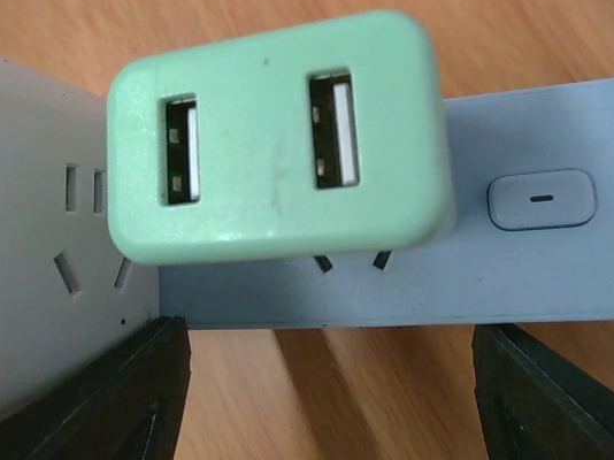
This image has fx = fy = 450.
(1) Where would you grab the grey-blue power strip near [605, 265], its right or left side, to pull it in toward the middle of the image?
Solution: left
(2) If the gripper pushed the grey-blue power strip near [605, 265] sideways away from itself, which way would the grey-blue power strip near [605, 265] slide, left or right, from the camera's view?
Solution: right
